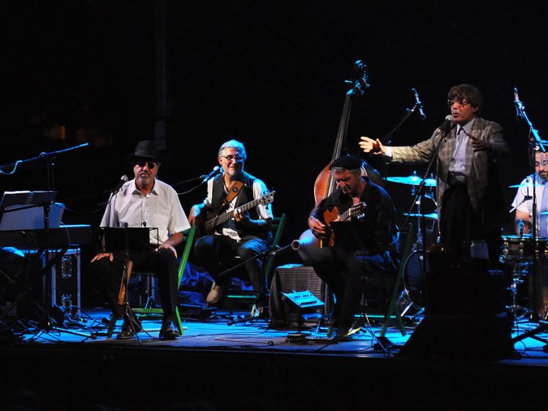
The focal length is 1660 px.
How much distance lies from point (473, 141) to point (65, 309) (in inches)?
249

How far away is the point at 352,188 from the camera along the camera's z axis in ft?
41.4

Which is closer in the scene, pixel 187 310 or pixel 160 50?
pixel 187 310

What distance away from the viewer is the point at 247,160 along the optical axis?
731 inches

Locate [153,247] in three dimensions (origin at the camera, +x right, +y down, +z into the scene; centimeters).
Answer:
(-93, 32, 1289)

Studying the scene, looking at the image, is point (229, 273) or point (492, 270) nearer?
point (492, 270)

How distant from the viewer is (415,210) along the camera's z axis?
643 inches

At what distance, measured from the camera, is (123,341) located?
11.6 m

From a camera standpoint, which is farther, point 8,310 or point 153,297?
point 153,297

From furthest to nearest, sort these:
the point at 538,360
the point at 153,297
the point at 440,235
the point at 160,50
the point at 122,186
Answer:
the point at 160,50, the point at 153,297, the point at 122,186, the point at 440,235, the point at 538,360

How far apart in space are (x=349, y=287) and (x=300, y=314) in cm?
164

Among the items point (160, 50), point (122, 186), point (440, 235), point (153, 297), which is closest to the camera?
point (440, 235)

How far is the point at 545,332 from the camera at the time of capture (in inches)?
496

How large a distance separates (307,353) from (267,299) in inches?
218

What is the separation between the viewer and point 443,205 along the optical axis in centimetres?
1140

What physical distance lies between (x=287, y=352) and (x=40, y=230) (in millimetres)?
2961

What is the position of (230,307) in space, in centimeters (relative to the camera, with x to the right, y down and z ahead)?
(-43, 103, 1676)

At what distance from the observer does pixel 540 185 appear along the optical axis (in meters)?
15.4

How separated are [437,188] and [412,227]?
0.59 meters

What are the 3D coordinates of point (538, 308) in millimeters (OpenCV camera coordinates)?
(2406, 934, 15168)

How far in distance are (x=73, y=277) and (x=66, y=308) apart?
958mm

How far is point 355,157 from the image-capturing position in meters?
12.7

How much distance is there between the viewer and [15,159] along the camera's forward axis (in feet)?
73.6
